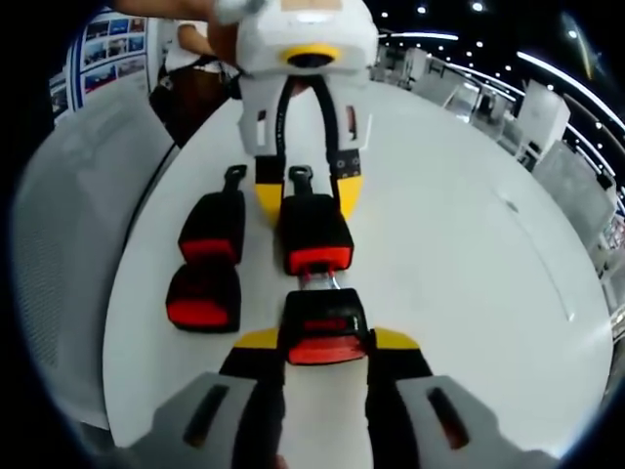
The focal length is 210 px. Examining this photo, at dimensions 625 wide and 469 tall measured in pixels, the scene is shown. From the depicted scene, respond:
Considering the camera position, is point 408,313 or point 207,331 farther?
point 408,313

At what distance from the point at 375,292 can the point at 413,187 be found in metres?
0.173

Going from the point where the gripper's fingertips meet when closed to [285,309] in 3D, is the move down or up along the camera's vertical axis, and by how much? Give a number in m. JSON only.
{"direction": "up", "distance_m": 0.019}

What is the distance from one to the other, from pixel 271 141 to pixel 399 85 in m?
5.847

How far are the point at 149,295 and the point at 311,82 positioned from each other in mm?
221

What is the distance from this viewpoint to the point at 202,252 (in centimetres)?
13.8

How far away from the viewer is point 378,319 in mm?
139

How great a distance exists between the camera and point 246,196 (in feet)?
0.705

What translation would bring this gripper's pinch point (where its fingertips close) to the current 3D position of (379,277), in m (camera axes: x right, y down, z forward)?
(0.046, -0.030, 0.037)

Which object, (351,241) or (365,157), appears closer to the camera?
(351,241)

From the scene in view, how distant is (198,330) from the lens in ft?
0.372

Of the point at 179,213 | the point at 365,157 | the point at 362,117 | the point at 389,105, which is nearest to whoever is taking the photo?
the point at 362,117

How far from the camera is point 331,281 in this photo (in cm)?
15.0

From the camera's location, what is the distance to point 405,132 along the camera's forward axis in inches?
16.17

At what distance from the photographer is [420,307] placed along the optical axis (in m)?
0.146

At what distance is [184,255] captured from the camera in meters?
0.136

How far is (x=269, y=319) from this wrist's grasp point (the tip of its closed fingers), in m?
0.040

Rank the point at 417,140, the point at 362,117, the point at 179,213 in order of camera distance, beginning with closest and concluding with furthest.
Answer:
the point at 362,117, the point at 179,213, the point at 417,140

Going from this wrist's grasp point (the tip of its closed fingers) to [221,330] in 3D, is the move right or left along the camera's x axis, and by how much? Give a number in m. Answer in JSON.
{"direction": "left", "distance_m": 0.068}

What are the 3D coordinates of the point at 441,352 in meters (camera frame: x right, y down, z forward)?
(0.095, 0.087, 0.121)

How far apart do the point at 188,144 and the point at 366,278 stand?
0.392 m

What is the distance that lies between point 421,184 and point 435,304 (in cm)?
18.3

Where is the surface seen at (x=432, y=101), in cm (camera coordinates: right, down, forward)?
(80.5, -98.2, 105.8)

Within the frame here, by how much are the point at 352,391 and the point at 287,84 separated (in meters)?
0.211

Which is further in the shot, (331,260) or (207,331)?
(331,260)

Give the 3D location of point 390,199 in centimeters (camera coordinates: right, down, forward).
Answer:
(8.4, -4.6, 23.0)

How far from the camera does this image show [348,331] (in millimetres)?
106
